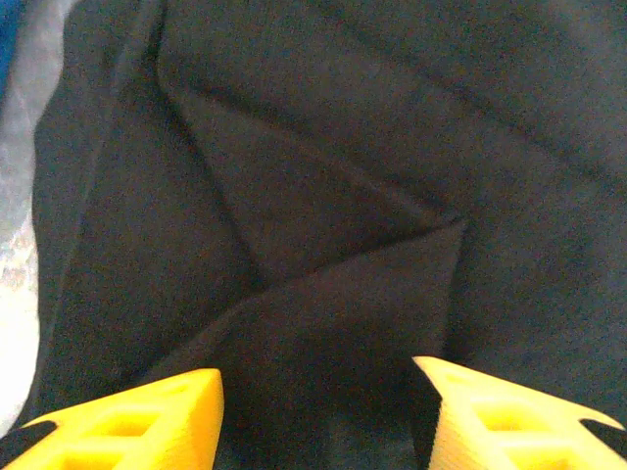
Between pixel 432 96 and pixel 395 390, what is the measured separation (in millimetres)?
84

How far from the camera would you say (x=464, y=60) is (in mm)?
111

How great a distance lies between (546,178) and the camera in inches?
4.36

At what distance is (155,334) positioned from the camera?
0.361 ft

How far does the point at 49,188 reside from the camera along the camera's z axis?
0.12m

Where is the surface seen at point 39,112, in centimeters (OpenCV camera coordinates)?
(-8.2, -3.8, 11.6)

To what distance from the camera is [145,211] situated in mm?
110

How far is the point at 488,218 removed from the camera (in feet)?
0.36

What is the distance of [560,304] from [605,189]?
3.6 cm

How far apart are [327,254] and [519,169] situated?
0.06m

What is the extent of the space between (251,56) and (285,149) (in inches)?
1.07

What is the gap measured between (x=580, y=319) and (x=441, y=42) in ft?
0.30

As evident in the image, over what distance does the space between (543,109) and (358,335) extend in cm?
8.5

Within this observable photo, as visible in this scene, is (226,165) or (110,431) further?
(226,165)

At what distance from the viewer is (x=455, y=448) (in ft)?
0.22

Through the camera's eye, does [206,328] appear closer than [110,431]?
No

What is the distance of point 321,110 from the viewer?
0.11 meters

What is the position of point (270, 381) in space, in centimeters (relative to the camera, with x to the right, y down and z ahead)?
(-1.1, 4.1, 10.8)

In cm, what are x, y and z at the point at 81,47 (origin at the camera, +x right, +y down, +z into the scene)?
(-6.6, -5.5, 11.1)

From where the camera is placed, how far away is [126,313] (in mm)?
108

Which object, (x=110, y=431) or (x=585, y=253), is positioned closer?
(x=110, y=431)
